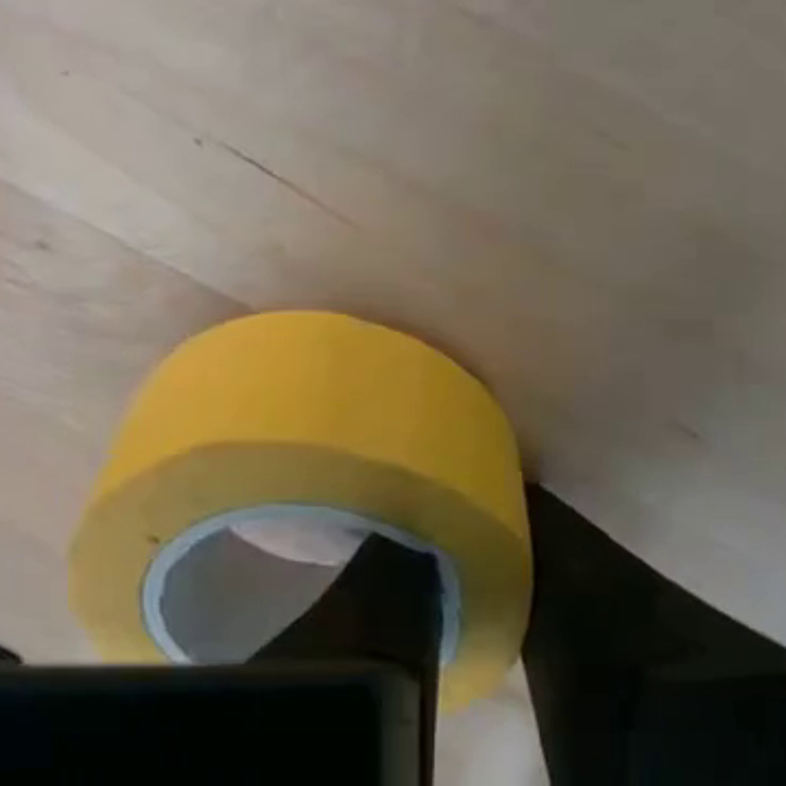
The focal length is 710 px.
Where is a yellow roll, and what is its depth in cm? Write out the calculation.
Location: (300, 411)
Endpoints: (103, 469), (526, 531)
Size in the image = sqrt((526 - 103)^2 + (531 - 469)^2) = 428 px
Actual size ≈ 5.0 cm
Depth = focal length * actual size / size in the image = 710 * 5.0 / 428 = 8.3 cm
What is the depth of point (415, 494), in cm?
7.6
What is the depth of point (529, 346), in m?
0.076
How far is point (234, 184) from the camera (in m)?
0.072
